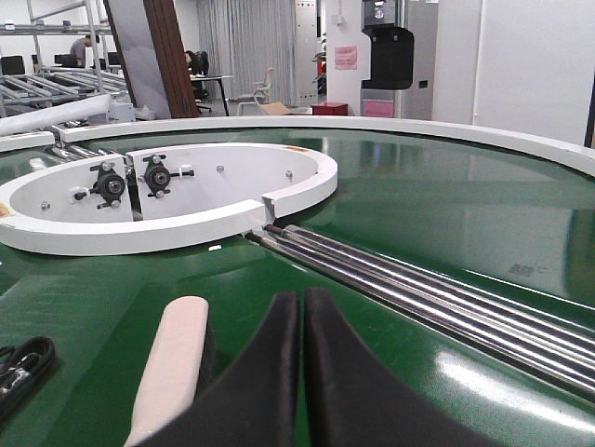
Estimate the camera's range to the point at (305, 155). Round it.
101 cm.
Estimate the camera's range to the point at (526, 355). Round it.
40 cm.
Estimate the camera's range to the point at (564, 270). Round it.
55 cm.
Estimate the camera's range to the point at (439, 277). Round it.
54 cm.
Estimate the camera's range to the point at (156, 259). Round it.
61 cm.
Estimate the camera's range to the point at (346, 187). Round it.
91 cm.
